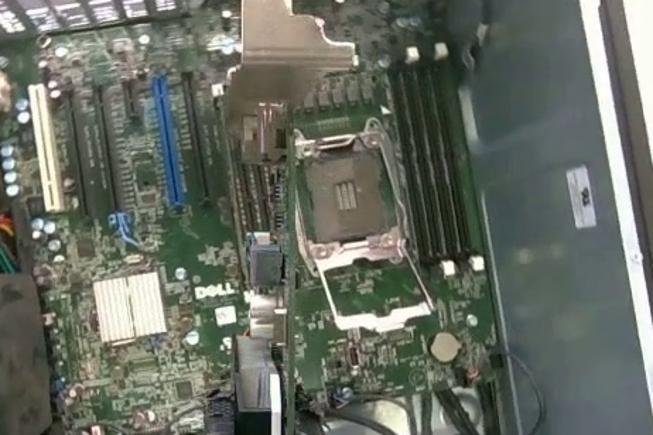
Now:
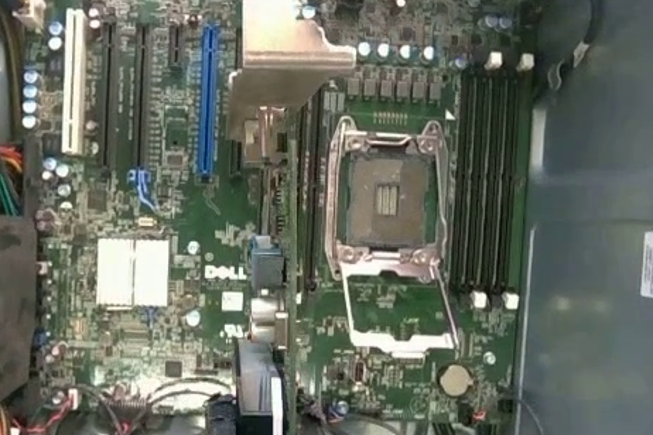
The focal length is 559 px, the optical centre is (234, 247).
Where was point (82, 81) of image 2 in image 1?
[53, 145]
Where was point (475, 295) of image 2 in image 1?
[444, 265]
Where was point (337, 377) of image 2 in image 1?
[335, 366]
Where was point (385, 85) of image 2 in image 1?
[322, 96]
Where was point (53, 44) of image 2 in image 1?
[21, 118]
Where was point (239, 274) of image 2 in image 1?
[227, 290]
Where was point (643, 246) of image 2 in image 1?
[568, 185]
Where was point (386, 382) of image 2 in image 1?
[382, 361]
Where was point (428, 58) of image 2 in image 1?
[356, 65]
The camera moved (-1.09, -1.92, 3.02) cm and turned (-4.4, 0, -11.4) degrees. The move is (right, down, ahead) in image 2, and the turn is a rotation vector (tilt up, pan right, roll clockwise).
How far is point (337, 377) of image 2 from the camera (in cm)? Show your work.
In image 1: (335, 366)
Lens distortion: small
With the camera's turn undone = (335, 366) rotated by (4.4, 0, 11.4) degrees = (313, 339)
Shift in y = 339 - 377 = -38 px
Pixels from centre = 339 - 247 = 92 px
Depth = (focal length * move down - pixels from centre * move ahead) / shift = (559 * (-1.92) - 92 * 3.02) / (-38) = (-1073.28 - 277.84) / (-38) = -1351.12 / (-38) = 35.6 cm
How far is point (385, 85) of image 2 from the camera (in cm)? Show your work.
In image 1: (322, 96)
Lens distortion: small
With the camera's turn undone = (322, 96) rotated by (4.4, 0, 11.4) degrees = (357, 70)
Shift in x = 357 - 385 = -28 px
Pixels from centre = 357 - 234 = 123 px
Depth = (focal length * move right - pixels from centre * move ahead) / shift = (559 * (-1.09) - 123 * 3.02) / (-28) = (-609.31 - 371.46) / (-28) = -980.77 / (-28) = 35.0 cm
